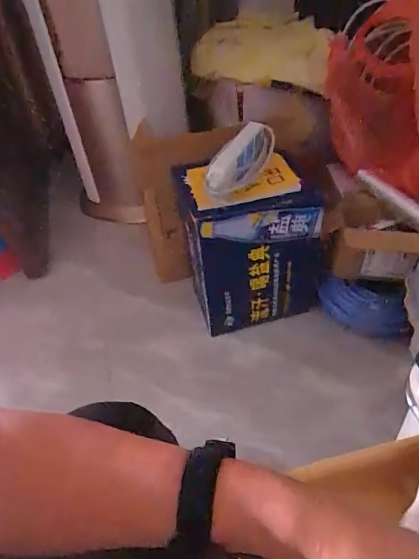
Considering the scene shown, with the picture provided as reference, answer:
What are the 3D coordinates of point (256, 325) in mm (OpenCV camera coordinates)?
(108, 104, 971)

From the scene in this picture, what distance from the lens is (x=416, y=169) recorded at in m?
1.125

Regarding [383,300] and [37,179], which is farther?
[37,179]

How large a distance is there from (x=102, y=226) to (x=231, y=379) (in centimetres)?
63.3

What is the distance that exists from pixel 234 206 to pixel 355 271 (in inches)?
12.77

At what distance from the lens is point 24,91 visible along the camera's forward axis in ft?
4.042

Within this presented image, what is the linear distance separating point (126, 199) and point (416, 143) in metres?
0.809

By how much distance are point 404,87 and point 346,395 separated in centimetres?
69.4

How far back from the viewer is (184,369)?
94.4 cm

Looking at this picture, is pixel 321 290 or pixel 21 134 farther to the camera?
pixel 21 134

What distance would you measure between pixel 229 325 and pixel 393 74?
0.678 meters

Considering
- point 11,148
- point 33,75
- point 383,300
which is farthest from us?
point 11,148

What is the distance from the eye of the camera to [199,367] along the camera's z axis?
0.940 metres

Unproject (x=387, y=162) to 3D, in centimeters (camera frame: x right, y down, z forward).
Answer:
(48.1, -31.6, 114.3)

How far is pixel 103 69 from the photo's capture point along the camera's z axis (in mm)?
1075

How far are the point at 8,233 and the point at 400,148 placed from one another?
1056 millimetres

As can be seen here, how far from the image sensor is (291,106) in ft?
3.738

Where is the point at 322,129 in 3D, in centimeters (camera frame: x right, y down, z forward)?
(30.9, -40.8, 115.6)

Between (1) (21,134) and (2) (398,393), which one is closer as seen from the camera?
(2) (398,393)

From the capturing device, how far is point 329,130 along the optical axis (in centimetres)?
115.7

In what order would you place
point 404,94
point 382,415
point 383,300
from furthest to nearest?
point 404,94, point 383,300, point 382,415

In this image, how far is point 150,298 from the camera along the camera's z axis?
3.633ft

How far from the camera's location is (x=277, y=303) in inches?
36.71
